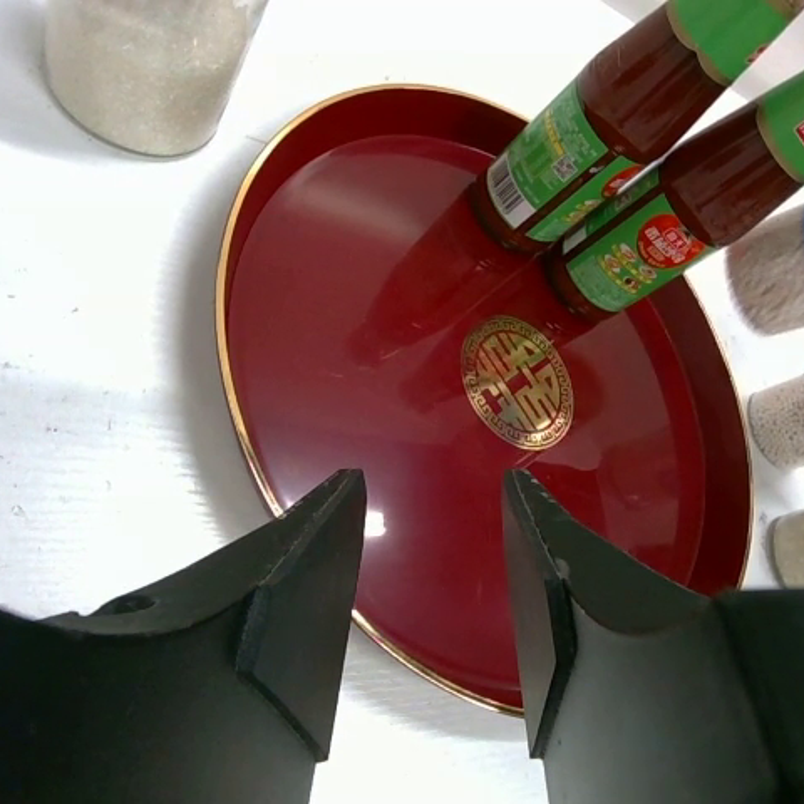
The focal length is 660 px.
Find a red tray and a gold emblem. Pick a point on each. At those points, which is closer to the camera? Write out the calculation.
Red tray: pixel (391, 347), depth ≈ 28.4 cm
Gold emblem: pixel (515, 372), depth ≈ 32.1 cm
Depths: 28.4 < 32.1
Answer: red tray
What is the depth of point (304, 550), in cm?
9.5
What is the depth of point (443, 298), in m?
0.311
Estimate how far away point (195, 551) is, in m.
0.213
